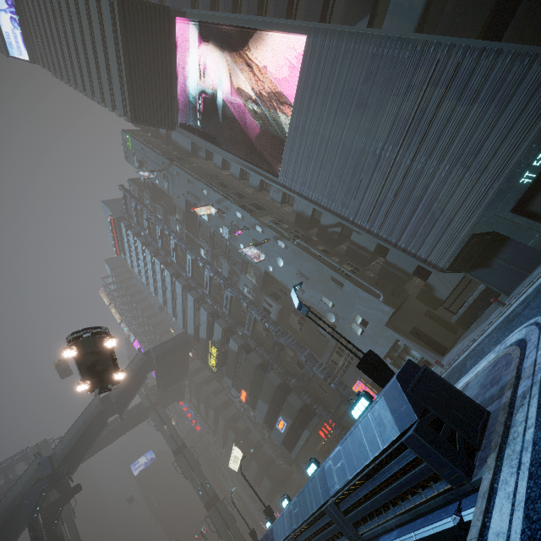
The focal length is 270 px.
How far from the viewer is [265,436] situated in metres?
36.9

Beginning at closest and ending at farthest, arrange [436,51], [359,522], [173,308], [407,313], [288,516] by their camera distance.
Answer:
[359,522] → [436,51] → [288,516] → [407,313] → [173,308]

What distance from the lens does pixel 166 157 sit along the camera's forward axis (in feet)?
115

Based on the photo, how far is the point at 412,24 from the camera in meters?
14.1

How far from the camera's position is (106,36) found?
84.2 ft

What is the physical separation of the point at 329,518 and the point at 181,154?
36.2 m

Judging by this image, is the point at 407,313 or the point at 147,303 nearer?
the point at 407,313

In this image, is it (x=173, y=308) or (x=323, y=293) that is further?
(x=173, y=308)

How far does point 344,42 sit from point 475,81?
6.74 m

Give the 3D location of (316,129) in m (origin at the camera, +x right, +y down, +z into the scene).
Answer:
(2.83, -8.64, 16.61)

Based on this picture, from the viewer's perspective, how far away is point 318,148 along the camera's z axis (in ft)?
55.6

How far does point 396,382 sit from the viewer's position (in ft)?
21.9

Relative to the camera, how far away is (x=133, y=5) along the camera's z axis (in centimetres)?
2197

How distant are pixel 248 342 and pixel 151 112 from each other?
25.4m

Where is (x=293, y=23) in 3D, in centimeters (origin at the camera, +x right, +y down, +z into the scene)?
(132, -1399, 1530)

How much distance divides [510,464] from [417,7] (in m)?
19.3

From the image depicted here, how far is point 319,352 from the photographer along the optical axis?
27.7 meters

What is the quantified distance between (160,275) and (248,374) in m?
20.4

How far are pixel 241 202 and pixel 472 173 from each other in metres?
20.0

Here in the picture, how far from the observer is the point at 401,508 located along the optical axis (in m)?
6.79

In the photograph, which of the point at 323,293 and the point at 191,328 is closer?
the point at 323,293

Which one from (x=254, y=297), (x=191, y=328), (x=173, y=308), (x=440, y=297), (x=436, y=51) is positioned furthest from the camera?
(x=173, y=308)

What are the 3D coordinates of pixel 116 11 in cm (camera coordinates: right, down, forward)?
(-1311, -2201, 2298)
